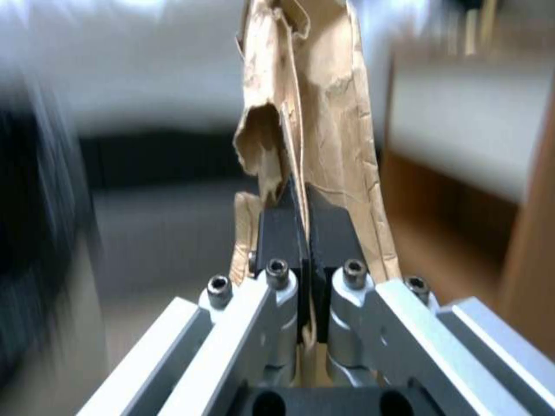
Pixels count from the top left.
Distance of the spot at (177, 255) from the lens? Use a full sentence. Looking through the camera, the spot at (177, 255) is about 62.3cm away.
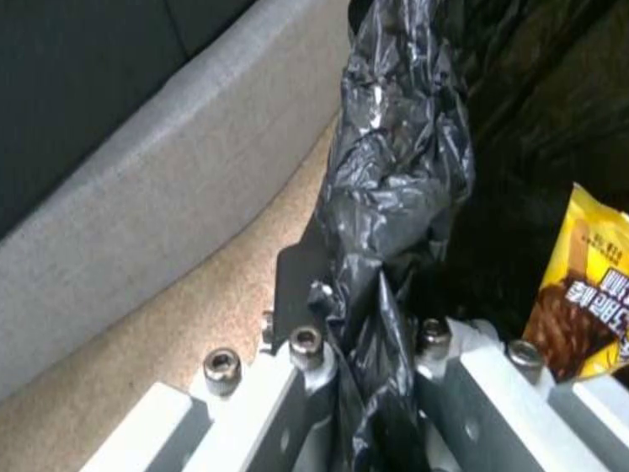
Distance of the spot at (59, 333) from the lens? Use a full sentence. Looking through the camera, the spot at (59, 333) is about 44.3cm away.
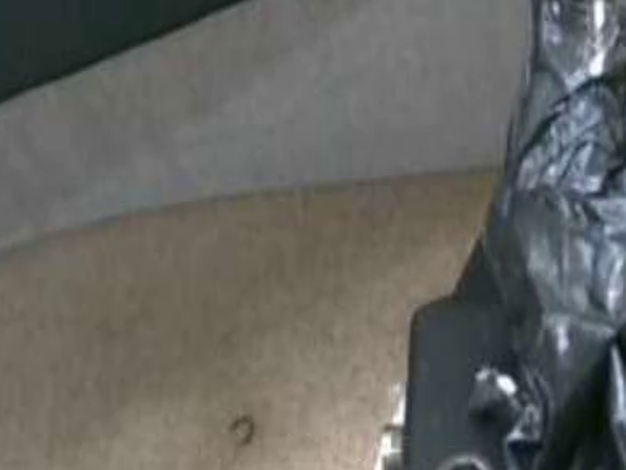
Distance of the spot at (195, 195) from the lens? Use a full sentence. Looking through the camera, the spot at (195, 195) is about 58.1cm away.
